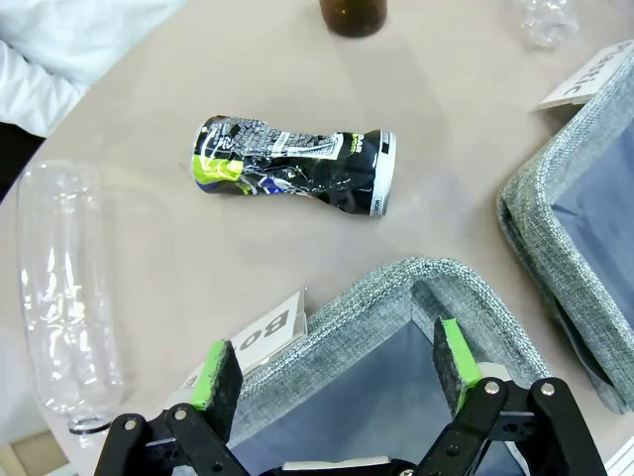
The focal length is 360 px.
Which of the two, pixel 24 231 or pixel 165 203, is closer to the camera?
pixel 165 203

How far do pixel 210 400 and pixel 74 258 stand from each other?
272 mm

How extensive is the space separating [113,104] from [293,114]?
0.624 feet

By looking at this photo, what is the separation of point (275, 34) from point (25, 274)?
0.36m

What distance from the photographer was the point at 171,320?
265mm

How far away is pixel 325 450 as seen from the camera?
0.23 m

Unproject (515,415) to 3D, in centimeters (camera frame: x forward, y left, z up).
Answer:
(8.1, -5.5, -4.7)

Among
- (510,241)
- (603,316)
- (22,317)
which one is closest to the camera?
(603,316)

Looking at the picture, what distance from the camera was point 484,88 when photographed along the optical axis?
0.798 ft

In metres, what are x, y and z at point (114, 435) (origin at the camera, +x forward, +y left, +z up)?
(0.081, 0.058, -0.055)

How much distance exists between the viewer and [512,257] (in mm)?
230

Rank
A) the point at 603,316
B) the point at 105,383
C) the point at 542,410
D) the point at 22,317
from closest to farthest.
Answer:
the point at 542,410 → the point at 603,316 → the point at 105,383 → the point at 22,317

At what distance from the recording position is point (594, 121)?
0.16 meters

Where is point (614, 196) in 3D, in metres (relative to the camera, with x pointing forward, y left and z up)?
(0.211, -0.234, 0.036)

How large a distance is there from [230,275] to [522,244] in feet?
0.69

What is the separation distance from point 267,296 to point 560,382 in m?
0.20

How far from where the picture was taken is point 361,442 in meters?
0.23

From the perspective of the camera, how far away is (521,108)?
0.778 ft

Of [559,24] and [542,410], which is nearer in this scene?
[542,410]

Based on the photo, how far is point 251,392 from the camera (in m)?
0.17

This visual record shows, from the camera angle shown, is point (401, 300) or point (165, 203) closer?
point (401, 300)

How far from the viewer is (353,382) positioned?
0.768 ft

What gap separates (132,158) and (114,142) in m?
0.03
